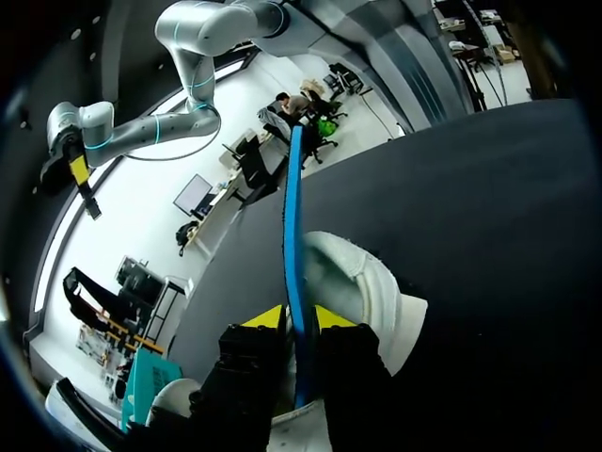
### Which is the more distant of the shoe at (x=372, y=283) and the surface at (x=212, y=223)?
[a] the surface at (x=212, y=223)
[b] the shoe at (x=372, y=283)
a

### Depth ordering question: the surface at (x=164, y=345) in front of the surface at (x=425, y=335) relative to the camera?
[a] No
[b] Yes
a

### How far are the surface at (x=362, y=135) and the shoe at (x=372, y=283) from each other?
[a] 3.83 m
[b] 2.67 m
b

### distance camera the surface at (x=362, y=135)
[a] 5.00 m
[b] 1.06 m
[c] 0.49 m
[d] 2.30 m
d

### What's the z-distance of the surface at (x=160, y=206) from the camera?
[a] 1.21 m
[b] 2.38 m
b

